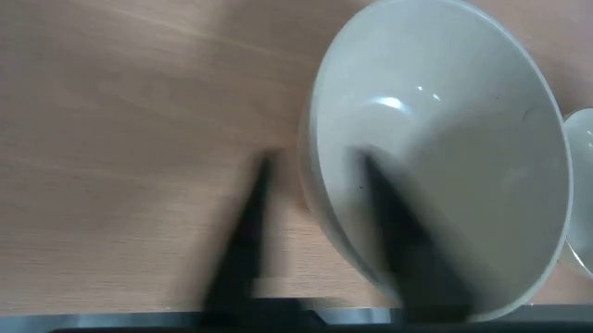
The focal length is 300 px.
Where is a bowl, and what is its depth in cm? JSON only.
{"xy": [577, 251], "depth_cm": 23.6}
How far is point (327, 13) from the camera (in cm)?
19.6
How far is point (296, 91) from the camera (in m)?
0.176
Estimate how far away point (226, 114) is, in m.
0.159
